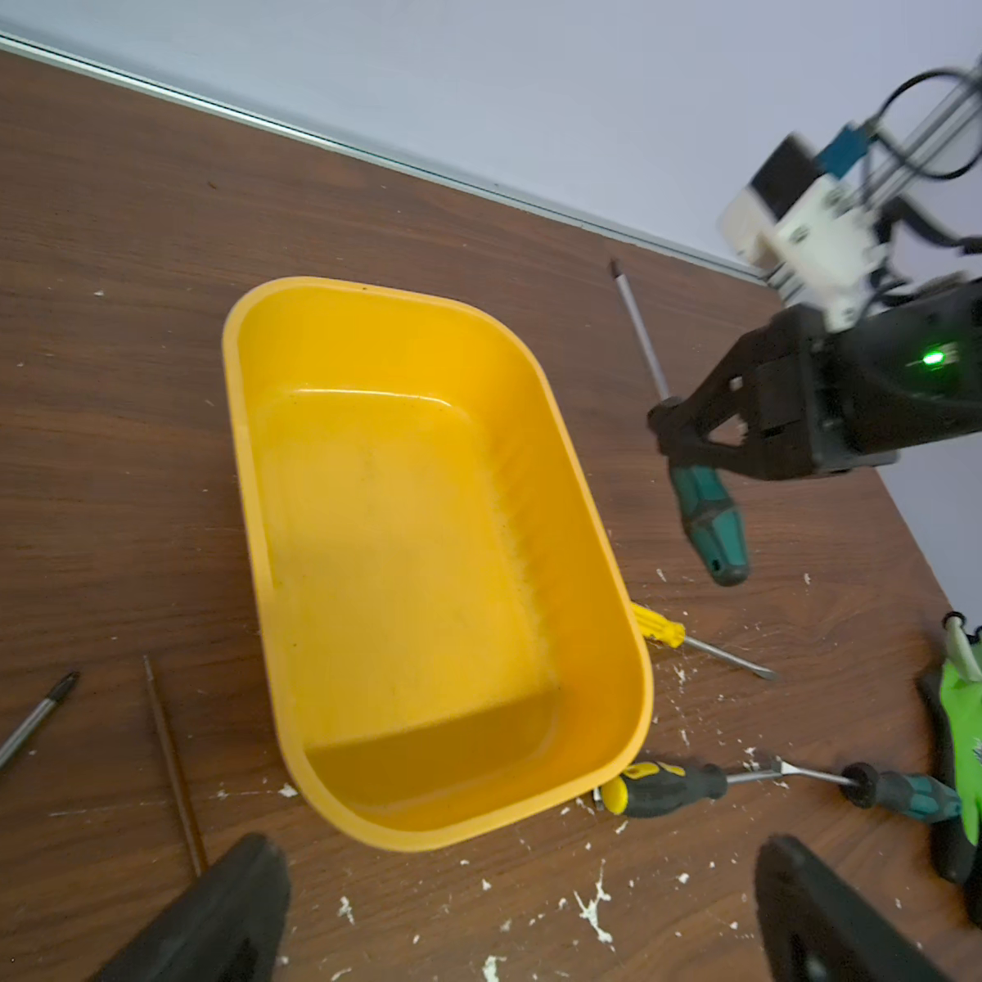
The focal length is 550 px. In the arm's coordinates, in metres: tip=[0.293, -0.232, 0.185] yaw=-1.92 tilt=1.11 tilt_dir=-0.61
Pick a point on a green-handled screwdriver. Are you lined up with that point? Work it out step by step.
Green-handled screwdriver: at (711, 520)
Where the gripper would land if lowered vertically: (315, 883)
Error right in the image ~ 0.170 m
Error up in the image ~ 0.163 m
Image right, in the arm's axes = (cos(yaw), sin(yaw)) = (cos(-1.92), sin(-1.92)) = (-0.342, -0.940)
Image up, in the arm's axes = (-sin(yaw), cos(yaw)) = (0.940, -0.342)
Move = error right * image right + error up * image up = 0.170 * (-0.342, -0.940) + 0.163 * (0.940, -0.342) = (0.095, -0.216) m
Goal = tip + move = (0.293, -0.232) + (0.095, -0.216) = (0.388, -0.448) m
Length of the move = sqrt(0.095**2 + (-0.216)**2) = 0.236 m
Lined up (within 0.02 m)? 0.236 >= 0.02, so no
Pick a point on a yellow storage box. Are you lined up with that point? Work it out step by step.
Yellow storage box: at (460, 677)
Where the gripper would land if lowered vertically: (315, 883)
Error right in the image ~ 0.055 m
Error up in the image ~ 0.085 m
Image right, in the arm's axes = (cos(yaw), sin(yaw)) = (cos(-1.92), sin(-1.92)) = (-0.342, -0.940)
Image up, in the arm's axes = (-sin(yaw), cos(yaw)) = (0.940, -0.342)
Move = error right * image right + error up * image up = 0.055 * (-0.342, -0.940) + 0.085 * (0.940, -0.342) = (0.061, -0.081) m
Goal = tip + move = (0.293, -0.232) + (0.061, -0.081) = (0.354, -0.313) m
Length of the move = sqrt(0.061**2 + (-0.081)**2) = 0.101 m
Lined up (within 0.02 m)? 0.101 >= 0.02, so no
